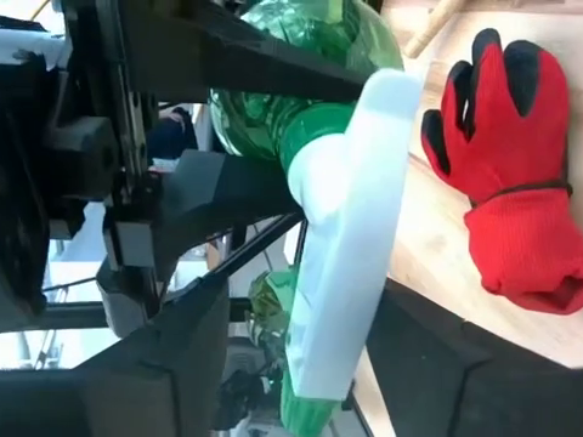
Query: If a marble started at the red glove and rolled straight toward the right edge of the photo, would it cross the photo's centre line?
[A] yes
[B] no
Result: B
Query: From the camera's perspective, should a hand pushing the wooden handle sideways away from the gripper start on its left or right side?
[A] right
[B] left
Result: B
